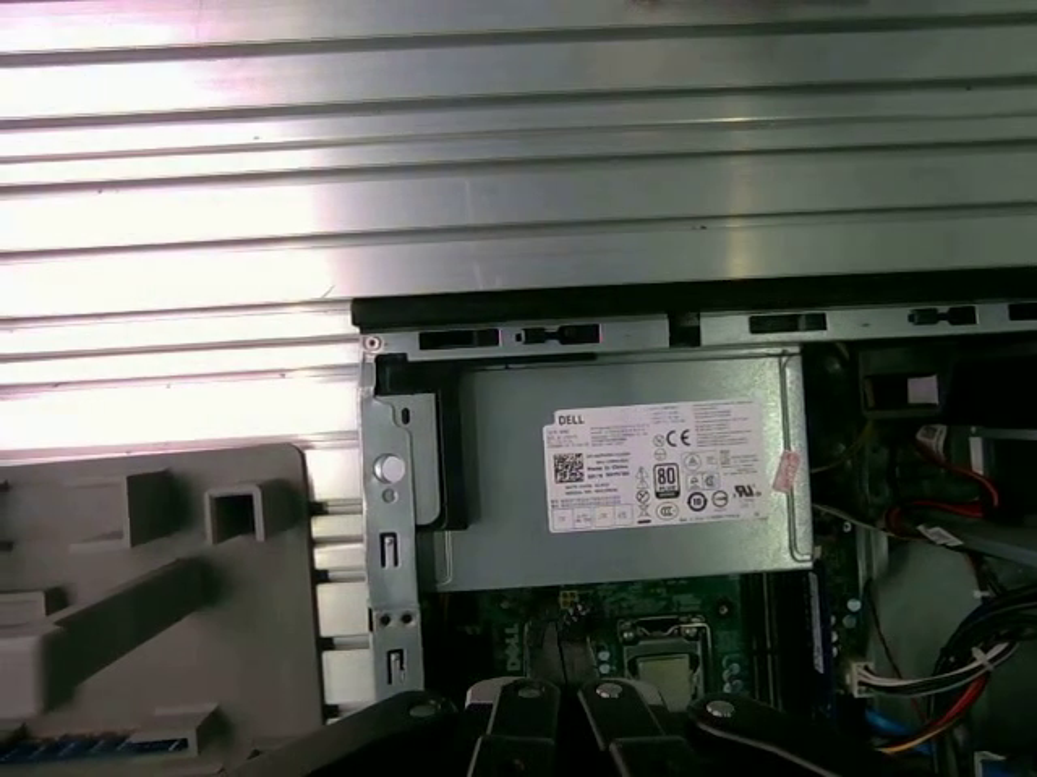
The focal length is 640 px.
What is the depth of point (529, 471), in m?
0.222
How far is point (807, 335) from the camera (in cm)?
21.7
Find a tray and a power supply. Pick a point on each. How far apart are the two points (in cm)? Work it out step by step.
Tray: pixel (148, 615), depth ≈ 31.2 cm
Power supply: pixel (632, 486), depth ≈ 22.3 cm
Difference across the image ≈ 23.5 cm
Depth difference = 31.2 − 22.3 = 8.9 cm
Total distance = √(difference across the image² + depth difference²) = √(23.5² + 8.9²) = 25.1 cm
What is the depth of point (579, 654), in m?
0.358
